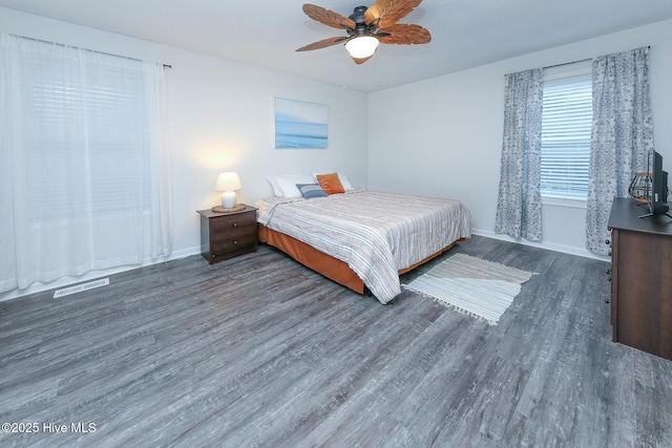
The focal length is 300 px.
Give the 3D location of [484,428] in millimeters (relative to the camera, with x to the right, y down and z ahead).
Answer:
(692, 954, 1390)

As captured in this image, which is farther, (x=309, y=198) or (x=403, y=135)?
(x=403, y=135)

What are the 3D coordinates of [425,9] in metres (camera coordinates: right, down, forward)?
(0.77, -1.83, 2.55)

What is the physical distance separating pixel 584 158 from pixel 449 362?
3234mm

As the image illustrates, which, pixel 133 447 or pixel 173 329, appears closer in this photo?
pixel 133 447

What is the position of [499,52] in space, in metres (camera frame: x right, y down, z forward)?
(2.03, -2.13, 3.71)

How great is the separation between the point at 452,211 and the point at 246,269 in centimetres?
256

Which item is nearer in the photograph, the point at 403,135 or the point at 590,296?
the point at 590,296

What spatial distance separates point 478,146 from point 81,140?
484 centimetres

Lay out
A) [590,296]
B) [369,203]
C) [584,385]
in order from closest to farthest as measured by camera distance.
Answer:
[584,385]
[590,296]
[369,203]

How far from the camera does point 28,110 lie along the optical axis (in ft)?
8.59

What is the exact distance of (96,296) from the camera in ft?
8.93

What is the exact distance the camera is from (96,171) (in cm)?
299

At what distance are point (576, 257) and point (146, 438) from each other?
442 centimetres

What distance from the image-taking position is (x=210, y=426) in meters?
1.41

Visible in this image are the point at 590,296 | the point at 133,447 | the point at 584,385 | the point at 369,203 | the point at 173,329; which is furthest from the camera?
the point at 369,203

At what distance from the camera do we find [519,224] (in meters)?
4.03

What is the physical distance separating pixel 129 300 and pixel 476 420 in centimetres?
279

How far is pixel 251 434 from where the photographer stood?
137cm

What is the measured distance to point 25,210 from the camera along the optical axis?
2660 millimetres

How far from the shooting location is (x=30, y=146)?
8.68ft

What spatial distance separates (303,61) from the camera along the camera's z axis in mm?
3889

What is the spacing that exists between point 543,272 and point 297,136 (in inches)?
148
